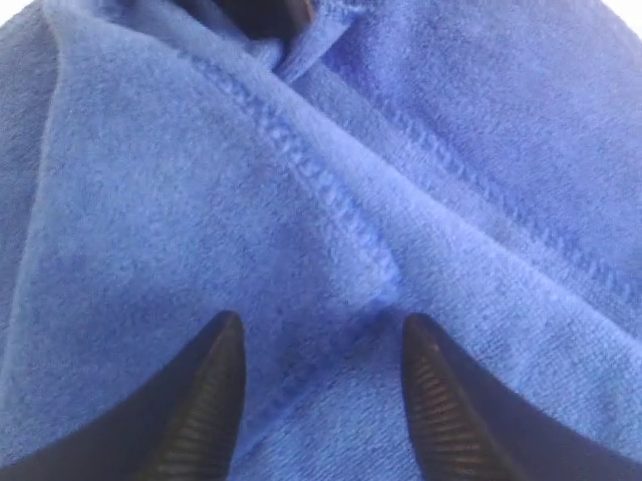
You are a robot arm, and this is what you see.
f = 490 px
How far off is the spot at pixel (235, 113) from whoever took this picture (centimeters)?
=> 12.9 centimeters
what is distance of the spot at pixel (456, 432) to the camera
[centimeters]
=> 7.9 centimeters
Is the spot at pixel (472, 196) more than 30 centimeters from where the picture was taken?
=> Nope
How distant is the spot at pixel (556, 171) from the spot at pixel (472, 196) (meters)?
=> 0.023 meters
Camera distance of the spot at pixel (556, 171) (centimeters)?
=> 13.2 centimeters
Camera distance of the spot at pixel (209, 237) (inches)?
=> 5.2 inches
